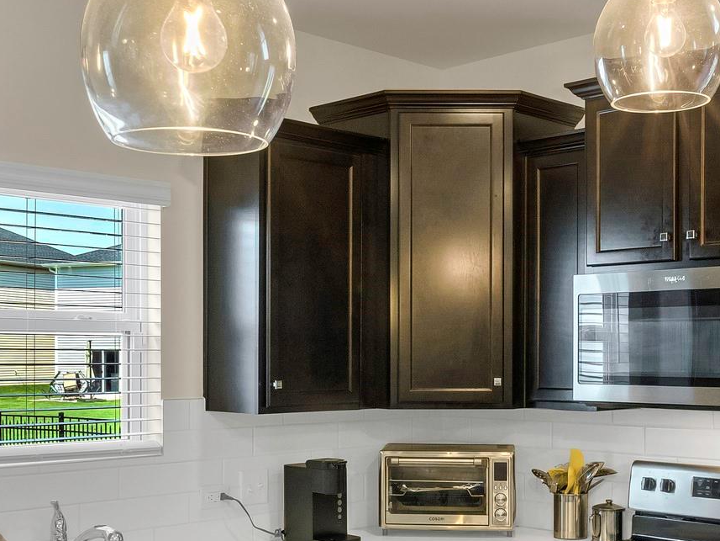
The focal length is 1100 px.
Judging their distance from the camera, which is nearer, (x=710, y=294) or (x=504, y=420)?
(x=710, y=294)

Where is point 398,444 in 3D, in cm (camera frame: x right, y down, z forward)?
(16, 70, 437)

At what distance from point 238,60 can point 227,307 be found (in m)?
2.64

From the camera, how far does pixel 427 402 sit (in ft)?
13.0

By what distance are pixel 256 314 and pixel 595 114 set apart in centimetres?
132

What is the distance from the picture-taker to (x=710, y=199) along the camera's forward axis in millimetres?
3395

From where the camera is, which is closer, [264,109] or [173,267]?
[264,109]

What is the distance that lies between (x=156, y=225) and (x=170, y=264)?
141 mm

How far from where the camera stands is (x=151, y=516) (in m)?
3.69

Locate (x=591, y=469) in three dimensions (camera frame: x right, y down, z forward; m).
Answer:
(0.86, 0.74, 4.03)

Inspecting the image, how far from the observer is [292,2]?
12.8 feet

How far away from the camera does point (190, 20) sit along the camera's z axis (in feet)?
4.05

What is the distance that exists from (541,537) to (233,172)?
1.78 m

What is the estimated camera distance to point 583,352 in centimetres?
369

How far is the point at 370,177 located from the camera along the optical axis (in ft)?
13.3

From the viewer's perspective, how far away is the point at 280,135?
3745 millimetres

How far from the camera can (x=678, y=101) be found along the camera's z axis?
1809mm

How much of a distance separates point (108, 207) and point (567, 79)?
1814 mm

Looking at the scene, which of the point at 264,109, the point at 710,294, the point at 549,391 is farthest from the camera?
the point at 549,391

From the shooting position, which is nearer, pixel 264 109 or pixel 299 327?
pixel 264 109

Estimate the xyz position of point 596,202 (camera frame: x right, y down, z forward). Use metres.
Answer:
(0.80, -0.23, 3.70)

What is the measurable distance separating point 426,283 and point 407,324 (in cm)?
16

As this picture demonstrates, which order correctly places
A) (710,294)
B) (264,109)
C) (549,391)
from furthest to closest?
(549,391) > (710,294) > (264,109)
